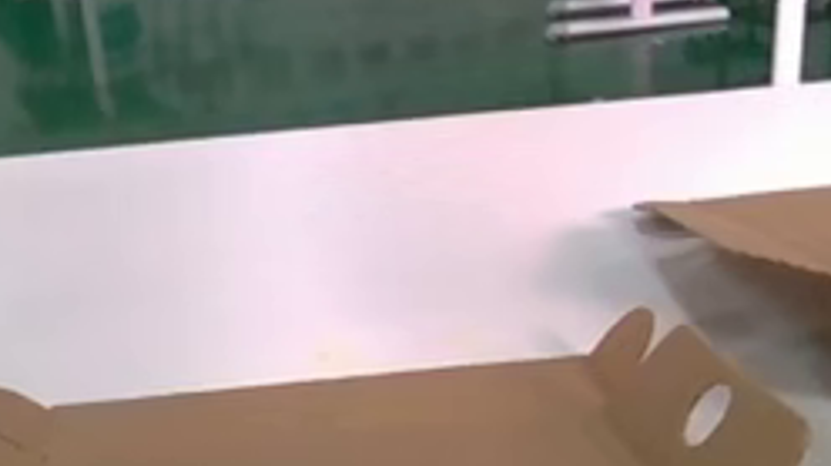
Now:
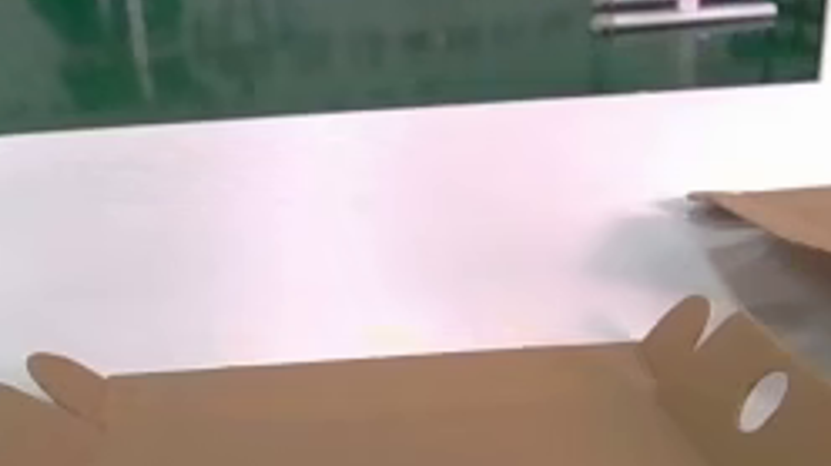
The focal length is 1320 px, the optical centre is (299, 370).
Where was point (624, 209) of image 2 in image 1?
[573, 221]
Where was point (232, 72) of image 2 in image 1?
[190, 89]
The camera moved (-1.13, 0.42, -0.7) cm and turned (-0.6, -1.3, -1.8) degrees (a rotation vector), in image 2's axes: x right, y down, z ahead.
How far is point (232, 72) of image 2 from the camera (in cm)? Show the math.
In image 1: (190, 89)
Lens distortion: small
With the camera's turn undone = (190, 89) rotated by (0.6, 1.3, 1.8) degrees = (229, 72)
Disparity in x = 229 - 232 = -3 px, too small to triangulate
Estimated depth ≈ 351.0 cm
